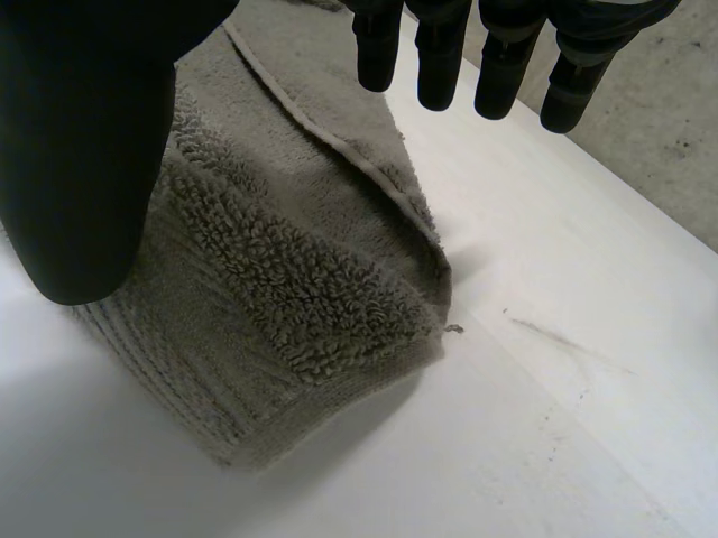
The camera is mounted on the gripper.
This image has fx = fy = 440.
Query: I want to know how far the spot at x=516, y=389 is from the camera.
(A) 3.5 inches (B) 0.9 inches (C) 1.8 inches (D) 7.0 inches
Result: D
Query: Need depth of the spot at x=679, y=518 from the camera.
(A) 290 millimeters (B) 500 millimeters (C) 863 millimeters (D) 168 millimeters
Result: D
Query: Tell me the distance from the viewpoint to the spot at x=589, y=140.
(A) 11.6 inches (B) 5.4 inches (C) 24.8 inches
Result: C
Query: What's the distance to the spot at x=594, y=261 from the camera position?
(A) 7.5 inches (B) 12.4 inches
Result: B
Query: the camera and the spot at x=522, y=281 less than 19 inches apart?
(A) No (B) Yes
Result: B
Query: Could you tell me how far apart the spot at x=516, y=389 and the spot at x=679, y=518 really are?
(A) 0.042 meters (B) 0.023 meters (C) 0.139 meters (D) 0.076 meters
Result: D
